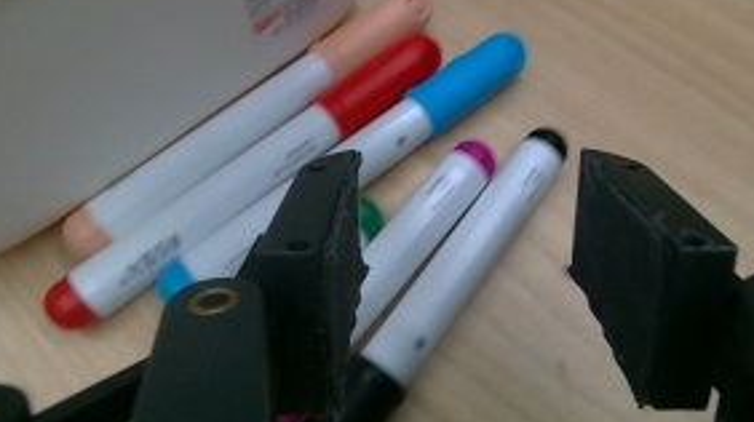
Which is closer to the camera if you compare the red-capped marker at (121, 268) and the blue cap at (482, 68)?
the red-capped marker
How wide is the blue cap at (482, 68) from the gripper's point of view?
1.6 centimeters
